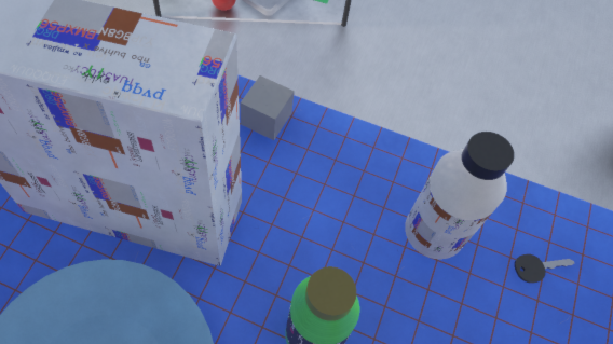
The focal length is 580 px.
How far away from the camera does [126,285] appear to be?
1.454 ft

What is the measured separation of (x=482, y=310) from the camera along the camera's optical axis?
0.476 metres

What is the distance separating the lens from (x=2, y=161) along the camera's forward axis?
393mm

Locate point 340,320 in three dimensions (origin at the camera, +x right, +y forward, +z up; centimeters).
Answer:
(2.0, 36.4, -9.2)

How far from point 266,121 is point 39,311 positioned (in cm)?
24.1

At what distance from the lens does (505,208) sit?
52.1 centimetres

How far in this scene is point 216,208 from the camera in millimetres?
388

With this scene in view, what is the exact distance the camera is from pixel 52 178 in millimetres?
398

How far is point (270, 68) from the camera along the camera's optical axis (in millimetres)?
1707

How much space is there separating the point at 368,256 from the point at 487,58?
57.06 inches

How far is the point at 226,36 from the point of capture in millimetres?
313

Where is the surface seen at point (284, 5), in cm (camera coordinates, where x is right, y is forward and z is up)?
(-7.1, 182.0, 52.9)

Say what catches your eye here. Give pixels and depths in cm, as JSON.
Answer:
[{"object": "key", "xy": [536, 267], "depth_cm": 49.4}, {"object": "bottle", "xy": [460, 195], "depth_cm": 40.7}]
